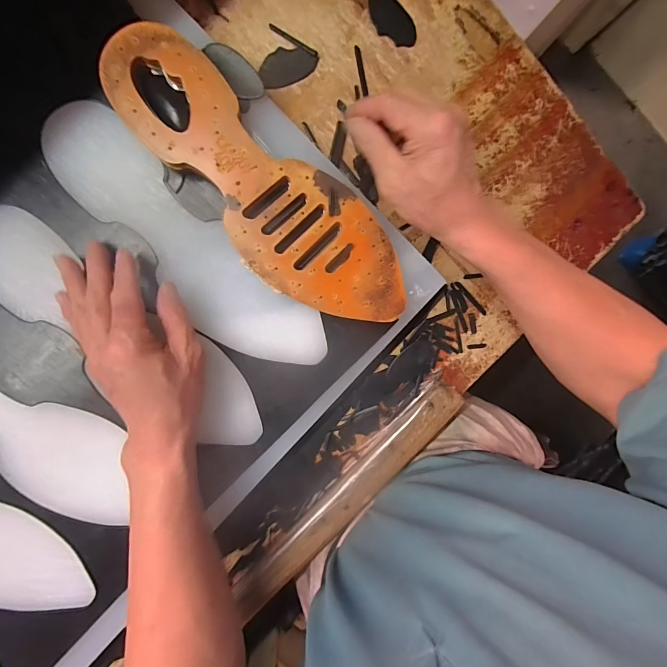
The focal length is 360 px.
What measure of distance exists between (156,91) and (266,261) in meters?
0.162

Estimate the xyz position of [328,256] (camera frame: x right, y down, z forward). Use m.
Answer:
(-0.004, -0.066, 0.305)

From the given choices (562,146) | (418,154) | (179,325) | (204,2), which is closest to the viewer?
(418,154)

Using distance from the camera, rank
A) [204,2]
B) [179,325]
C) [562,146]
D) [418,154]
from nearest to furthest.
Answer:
[418,154]
[179,325]
[204,2]
[562,146]

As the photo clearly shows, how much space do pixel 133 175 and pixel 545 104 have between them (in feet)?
1.301

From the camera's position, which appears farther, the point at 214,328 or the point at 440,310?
the point at 440,310

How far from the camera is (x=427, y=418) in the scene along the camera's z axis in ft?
1.196

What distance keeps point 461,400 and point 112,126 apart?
40.6 cm

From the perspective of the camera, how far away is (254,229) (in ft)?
0.968

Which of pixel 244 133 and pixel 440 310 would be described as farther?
pixel 440 310

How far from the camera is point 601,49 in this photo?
1190 mm

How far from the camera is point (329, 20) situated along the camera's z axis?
335mm

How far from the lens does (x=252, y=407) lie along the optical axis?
335 mm

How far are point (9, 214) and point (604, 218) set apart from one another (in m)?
0.562

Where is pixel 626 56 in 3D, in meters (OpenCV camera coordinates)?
(0.955, -0.902, 1.170)

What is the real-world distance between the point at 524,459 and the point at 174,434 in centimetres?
38.6

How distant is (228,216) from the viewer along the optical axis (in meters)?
0.291

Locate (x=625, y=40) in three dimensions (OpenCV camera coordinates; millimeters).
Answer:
(924, -930, 1139)

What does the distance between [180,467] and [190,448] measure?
17 mm

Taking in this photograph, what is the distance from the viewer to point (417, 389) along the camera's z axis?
37.9 centimetres

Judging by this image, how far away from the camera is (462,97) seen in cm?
35.4

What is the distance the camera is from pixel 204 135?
0.285 meters
